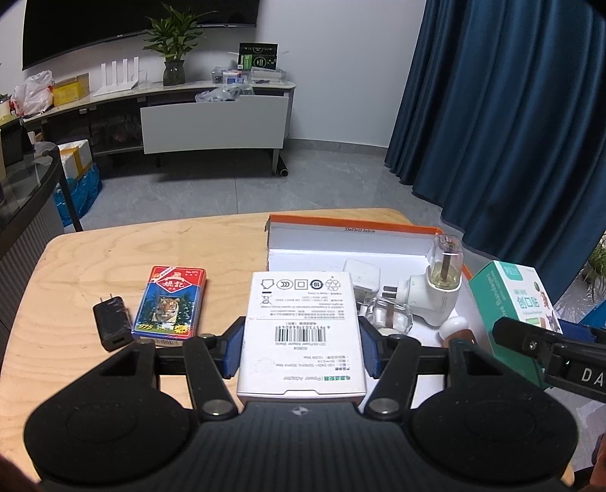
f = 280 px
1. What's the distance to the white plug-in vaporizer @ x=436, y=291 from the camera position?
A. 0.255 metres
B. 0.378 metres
A
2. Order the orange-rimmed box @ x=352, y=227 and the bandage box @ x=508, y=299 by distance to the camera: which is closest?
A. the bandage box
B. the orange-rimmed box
A
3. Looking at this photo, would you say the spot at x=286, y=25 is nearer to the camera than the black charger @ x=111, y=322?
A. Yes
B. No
B
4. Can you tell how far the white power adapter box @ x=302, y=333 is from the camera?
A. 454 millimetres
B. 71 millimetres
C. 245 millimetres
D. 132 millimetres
D
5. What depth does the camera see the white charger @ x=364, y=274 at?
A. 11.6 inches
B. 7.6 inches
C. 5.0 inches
A
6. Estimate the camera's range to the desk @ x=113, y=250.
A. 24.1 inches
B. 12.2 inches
B
